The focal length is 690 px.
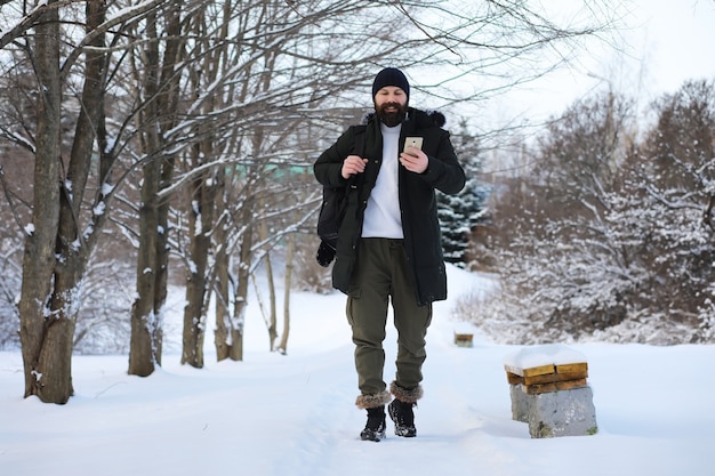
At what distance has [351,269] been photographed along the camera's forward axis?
3.26 meters

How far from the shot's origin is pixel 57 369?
4.94m

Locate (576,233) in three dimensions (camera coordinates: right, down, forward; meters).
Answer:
(6.46, -0.14, 20.48)

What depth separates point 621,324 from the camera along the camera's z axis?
59.3 ft

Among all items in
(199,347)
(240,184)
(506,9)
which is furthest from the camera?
(240,184)

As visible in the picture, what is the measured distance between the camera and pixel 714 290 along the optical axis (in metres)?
14.8

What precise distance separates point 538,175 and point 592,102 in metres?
2.88

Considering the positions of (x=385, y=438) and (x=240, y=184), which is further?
(x=240, y=184)

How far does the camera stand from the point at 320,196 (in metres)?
11.9

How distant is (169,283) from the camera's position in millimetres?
31500

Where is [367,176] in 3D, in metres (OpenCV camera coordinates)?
(0.05, -0.30, 3.35)

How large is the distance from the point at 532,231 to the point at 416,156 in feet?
63.0

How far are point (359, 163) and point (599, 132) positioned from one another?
1904 cm

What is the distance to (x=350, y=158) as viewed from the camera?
3.23 m

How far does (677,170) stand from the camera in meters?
17.1

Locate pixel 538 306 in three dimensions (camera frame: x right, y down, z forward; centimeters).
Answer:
(545, 206, 2086)

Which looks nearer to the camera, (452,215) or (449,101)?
(449,101)

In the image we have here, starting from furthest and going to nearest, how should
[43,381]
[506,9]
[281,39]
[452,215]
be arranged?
[452,215] → [281,39] → [43,381] → [506,9]

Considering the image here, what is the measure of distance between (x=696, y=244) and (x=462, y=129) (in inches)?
431

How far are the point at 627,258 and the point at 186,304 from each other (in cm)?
1341

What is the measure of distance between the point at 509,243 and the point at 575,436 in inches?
806

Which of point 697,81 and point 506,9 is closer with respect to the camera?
point 506,9

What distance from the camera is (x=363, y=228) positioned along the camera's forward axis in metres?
3.35
